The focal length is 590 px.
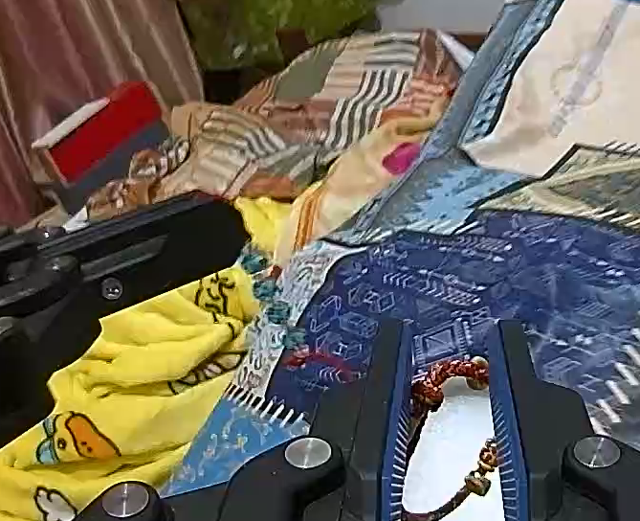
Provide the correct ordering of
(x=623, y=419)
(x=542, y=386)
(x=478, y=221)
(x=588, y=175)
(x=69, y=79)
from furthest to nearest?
(x=69, y=79) > (x=588, y=175) > (x=478, y=221) > (x=623, y=419) > (x=542, y=386)

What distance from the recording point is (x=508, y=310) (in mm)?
288

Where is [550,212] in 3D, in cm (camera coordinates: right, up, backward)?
(13.8, 2.8, -33.6)

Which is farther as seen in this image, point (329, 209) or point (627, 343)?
point (329, 209)

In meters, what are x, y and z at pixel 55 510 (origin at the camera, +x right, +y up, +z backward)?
(-0.234, -0.215, -0.439)

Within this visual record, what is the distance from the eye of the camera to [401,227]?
40.0 cm

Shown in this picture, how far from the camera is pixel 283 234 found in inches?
21.15

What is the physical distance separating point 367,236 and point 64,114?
160.3 centimetres

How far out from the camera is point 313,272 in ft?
1.310

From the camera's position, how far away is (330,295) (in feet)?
1.196

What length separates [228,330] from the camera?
1.664 feet

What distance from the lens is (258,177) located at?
85.7cm

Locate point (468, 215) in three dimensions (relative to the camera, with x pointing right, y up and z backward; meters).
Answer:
(0.093, 0.028, -0.365)

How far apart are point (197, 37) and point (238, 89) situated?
21.2cm

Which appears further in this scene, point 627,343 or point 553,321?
point 553,321

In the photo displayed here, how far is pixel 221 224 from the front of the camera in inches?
5.84

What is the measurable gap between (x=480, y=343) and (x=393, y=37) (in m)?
0.893

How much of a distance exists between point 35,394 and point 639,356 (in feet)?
0.818

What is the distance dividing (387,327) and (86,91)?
6.174ft

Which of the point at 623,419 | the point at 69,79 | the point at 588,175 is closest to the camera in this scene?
the point at 623,419

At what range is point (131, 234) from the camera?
137mm

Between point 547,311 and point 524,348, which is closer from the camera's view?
point 524,348

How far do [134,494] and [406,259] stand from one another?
0.288 meters
